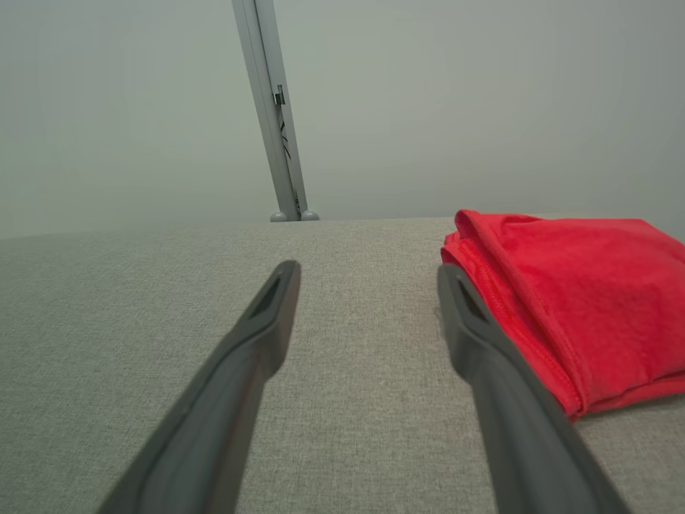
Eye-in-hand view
**If I'm looking through this camera, how far away is the garment at (x=602, y=299)? Report lengths in millimetres. A rough figure will do.**
206

**From where this photo was taken, how far away is the point at (x=249, y=80)? Report lengths in millimetres. A rough figure will do.**
648

**Is the point at (x=24, y=427) nearer the camera than the point at (x=200, y=102), or is it the reverse?**
point at (x=24, y=427)

**how far apart the garment at (x=602, y=299) and the point at (x=582, y=155)
Report lengths in millimetres. A rough figure will do.**
562

**From the camera, how far is the point at (x=582, y=155)? Report lengths in millimetres. A rough figure will do.**
627

